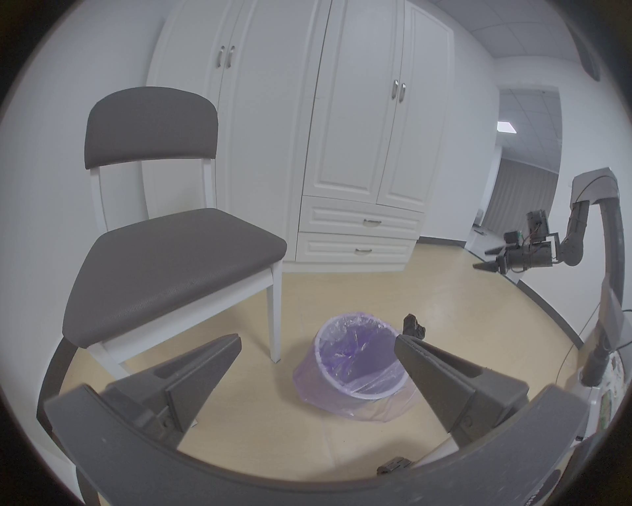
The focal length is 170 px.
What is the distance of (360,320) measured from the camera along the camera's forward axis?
0.43 m

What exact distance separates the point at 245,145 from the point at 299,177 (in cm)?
27.8

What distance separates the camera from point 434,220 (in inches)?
66.50

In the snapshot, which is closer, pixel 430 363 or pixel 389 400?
pixel 430 363

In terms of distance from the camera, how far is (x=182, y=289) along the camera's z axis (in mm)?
178

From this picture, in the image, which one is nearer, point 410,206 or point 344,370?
point 344,370

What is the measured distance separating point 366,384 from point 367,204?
2.603 feet

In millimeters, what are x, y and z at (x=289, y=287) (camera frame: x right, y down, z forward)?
(-138, 173, 880)

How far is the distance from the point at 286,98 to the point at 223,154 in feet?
1.17

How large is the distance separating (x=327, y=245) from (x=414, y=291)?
62.8cm

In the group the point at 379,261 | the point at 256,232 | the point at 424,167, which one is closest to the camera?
the point at 256,232

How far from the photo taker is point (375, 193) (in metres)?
0.84

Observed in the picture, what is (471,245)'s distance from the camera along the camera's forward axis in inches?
76.60

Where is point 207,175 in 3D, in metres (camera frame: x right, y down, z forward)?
(-0.345, -0.251, 0.458)

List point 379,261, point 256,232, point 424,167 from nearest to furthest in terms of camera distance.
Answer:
point 256,232, point 424,167, point 379,261

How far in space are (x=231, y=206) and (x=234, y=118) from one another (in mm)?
386

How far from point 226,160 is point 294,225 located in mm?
438

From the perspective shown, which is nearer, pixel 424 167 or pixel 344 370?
pixel 344 370

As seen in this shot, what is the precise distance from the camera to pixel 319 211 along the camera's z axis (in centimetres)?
82.9

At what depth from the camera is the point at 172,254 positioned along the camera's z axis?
22.6 cm

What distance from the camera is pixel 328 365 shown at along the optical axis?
0.38 m

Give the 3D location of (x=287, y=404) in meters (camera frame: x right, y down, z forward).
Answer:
(-0.081, 0.439, 0.393)

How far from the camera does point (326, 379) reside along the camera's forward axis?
0.928ft
